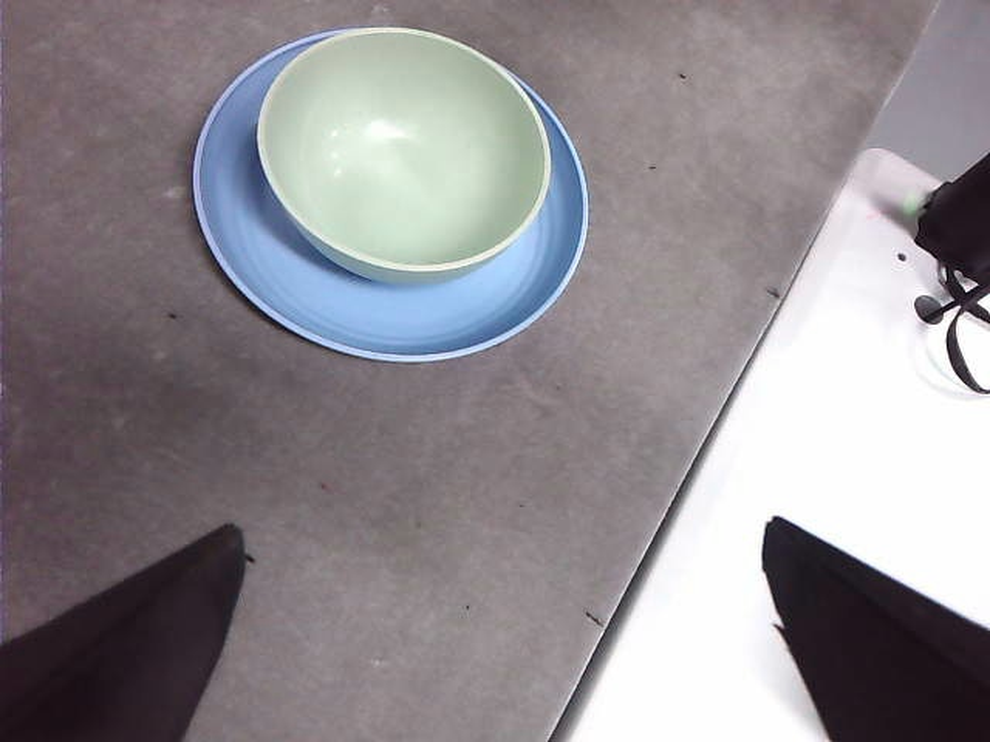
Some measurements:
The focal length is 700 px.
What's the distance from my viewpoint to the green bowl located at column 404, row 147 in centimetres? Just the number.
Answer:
39.0
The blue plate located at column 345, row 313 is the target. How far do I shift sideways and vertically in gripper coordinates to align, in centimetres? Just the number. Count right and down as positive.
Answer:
-8.2, 2.5
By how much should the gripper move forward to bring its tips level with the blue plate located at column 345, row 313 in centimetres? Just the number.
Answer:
23.5
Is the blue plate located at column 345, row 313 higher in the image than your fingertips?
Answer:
yes
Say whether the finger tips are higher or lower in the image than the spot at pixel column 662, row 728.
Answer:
higher
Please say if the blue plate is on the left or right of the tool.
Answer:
left
